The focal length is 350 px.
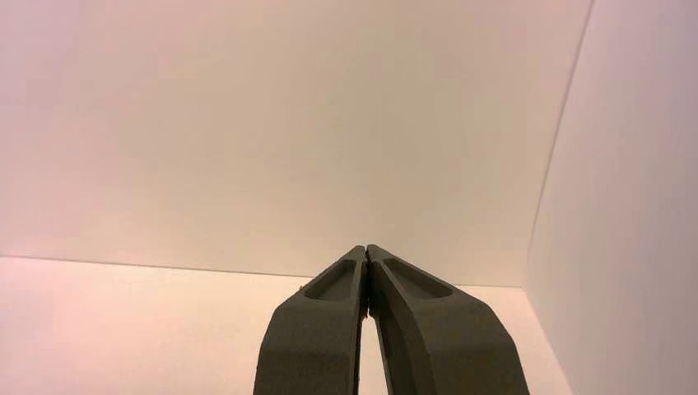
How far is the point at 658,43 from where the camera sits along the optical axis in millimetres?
360

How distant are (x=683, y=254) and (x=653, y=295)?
57 millimetres

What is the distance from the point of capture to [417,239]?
1.990 feet

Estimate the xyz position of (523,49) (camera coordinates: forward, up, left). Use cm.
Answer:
(47.2, 19.8, -24.0)

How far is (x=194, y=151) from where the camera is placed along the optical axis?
1.865 ft

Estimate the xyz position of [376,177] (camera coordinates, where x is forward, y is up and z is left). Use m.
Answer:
(0.564, 0.029, -0.047)

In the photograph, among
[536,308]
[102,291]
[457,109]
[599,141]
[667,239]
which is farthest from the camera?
[102,291]

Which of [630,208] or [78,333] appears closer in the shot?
[630,208]

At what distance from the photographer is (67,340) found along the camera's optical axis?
0.563 metres

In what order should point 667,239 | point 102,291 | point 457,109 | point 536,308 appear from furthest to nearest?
point 102,291
point 536,308
point 457,109
point 667,239

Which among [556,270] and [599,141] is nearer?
[599,141]

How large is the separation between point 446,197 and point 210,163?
0.391m

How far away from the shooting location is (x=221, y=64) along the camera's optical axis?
0.509 m

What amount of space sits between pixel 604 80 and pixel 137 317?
2.594ft

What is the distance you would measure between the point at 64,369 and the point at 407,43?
68.8cm

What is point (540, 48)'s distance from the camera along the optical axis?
0.470 metres

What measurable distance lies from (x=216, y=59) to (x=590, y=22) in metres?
0.510

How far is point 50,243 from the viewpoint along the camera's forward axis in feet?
2.208

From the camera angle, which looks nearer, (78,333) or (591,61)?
(591,61)

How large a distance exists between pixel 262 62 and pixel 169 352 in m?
0.465

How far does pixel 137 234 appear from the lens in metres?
0.649

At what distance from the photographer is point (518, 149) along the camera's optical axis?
1.734 ft

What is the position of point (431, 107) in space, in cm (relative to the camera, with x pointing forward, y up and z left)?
(51.0, 12.9, -12.3)
